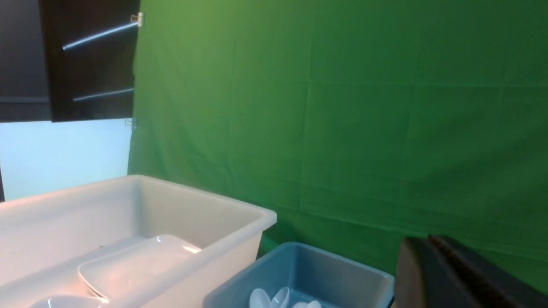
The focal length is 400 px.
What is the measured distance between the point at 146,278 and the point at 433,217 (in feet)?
1.73

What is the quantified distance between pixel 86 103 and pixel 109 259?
49.2 centimetres

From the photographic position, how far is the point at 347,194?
2.439ft

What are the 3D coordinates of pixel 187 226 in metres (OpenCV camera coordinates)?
(-0.195, 0.163, 0.903)

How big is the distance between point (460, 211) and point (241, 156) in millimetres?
436

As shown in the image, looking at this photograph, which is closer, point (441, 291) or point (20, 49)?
point (441, 291)

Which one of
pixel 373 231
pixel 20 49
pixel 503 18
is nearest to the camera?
pixel 503 18

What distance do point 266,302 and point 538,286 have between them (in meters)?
0.43

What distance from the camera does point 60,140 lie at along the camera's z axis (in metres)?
1.13

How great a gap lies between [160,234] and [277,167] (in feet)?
1.14

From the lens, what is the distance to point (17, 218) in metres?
0.72

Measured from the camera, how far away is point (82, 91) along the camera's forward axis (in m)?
1.09

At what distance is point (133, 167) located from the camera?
1037 millimetres

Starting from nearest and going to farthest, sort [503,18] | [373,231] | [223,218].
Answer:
1. [503,18]
2. [373,231]
3. [223,218]

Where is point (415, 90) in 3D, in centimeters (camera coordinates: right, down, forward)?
(23.2, -10.4, 65.8)

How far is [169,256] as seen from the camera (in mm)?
844

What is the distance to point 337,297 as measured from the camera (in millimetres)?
752

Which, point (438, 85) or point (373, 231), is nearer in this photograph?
point (438, 85)

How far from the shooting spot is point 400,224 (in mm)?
699

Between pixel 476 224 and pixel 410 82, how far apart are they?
0.823 ft

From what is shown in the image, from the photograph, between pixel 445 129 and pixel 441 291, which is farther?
pixel 445 129

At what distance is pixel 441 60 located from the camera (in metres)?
0.63

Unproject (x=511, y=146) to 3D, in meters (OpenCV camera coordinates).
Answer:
(0.354, -0.012, 0.599)
